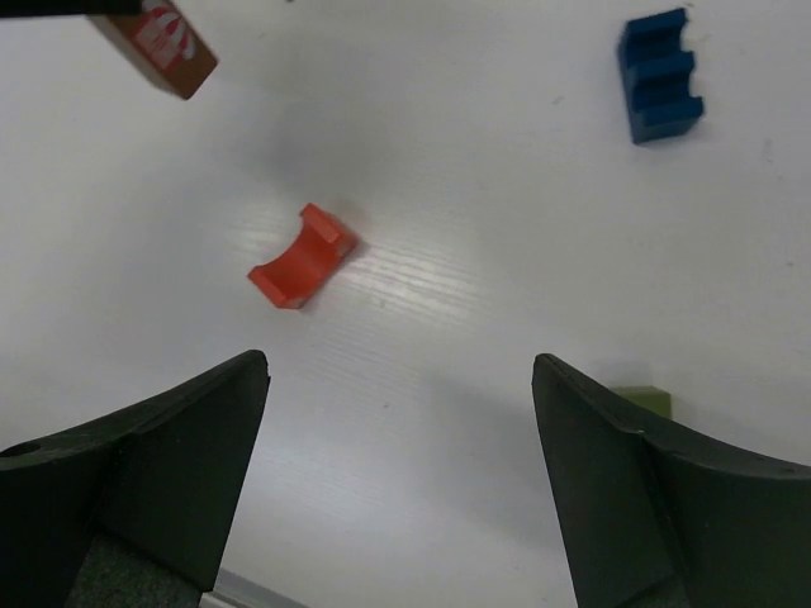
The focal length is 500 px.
Prompt: A horizontal line sweeps up the photo from the bottom edge. Which of the orange-red block located at [292, 279] or the small blue wood block located at [654, 63] does it touch first?
Response: the orange-red block

Prompt: In a left-to-right scan of the image, is the small blue wood block located at [654, 63] met before or after the midpoint?
Response: after

Prompt: One statement says the small blue wood block located at [654, 63] is right of the image centre; another says it is left. Which should be accepted, the second or the first?
Response: the first

Prompt: In pixel coordinates with the origin at the top-left and y increasing downward, which has the larger y value: the orange-red block located at [292, 279] or the small blue wood block located at [654, 63]?
Response: the orange-red block

